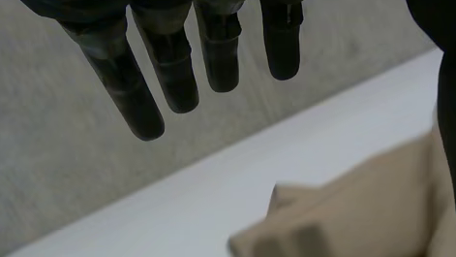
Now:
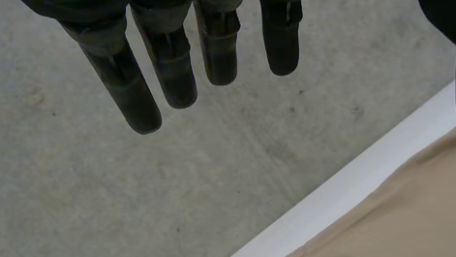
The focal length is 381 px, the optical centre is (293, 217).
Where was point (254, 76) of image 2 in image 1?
out of view
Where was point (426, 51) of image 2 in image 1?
out of view
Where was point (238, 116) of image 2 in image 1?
out of view
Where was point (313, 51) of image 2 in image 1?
out of view
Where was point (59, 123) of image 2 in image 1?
out of view
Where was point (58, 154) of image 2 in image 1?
out of view
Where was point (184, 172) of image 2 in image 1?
out of view
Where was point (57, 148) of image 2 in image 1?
out of view
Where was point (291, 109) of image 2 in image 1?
out of view
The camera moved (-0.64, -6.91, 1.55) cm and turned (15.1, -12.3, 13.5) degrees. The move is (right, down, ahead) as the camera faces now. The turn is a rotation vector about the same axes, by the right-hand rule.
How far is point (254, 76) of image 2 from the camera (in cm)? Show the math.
Match in image 1: out of view, so can't triangulate
Depth ≈ 70.9 cm
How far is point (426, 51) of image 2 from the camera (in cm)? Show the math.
Match in image 1: out of view, so can't triangulate
Depth ≈ 78.4 cm
